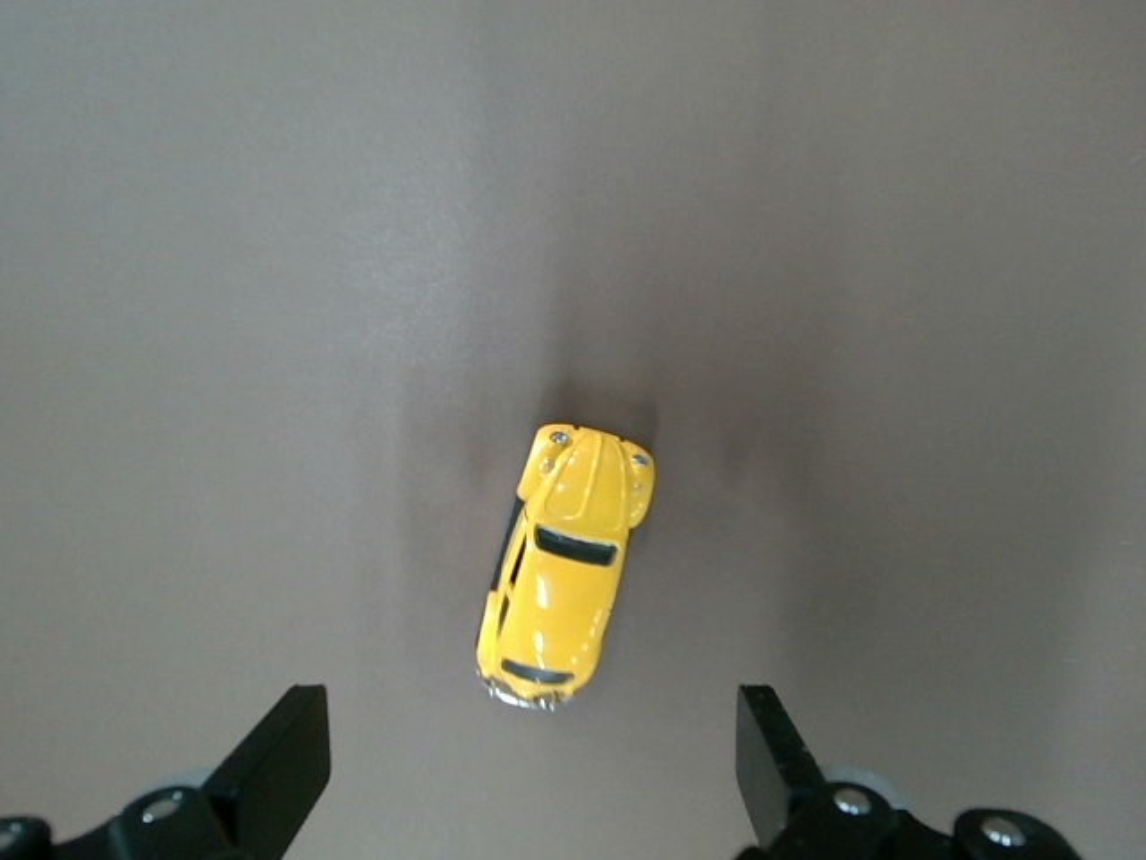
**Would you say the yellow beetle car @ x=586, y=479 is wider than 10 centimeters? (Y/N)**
N.

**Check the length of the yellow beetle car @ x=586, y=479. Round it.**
11 centimeters.

